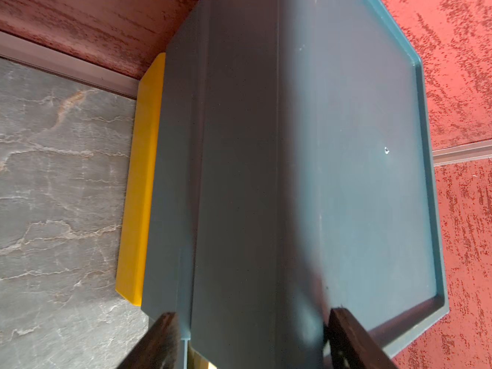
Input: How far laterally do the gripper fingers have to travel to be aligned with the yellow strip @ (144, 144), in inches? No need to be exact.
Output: Just about 4 in to the left.
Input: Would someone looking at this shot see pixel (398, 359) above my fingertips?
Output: No.
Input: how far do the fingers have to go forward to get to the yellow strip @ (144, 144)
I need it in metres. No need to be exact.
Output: Approximately 0.15 m.
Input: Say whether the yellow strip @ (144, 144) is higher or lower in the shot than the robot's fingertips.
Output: The yellow strip @ (144, 144) is higher in the shot.
